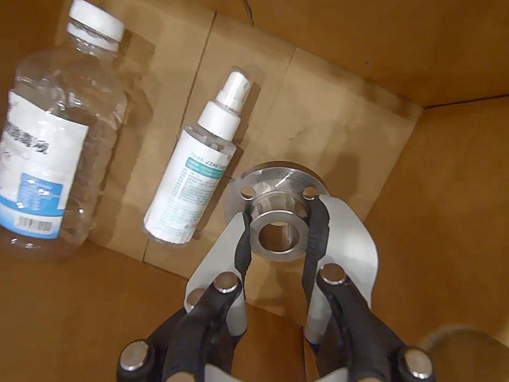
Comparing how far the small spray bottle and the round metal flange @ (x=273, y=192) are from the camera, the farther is the small spray bottle.
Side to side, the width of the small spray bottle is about 3.6 cm.
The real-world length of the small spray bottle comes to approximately 13.6 cm.
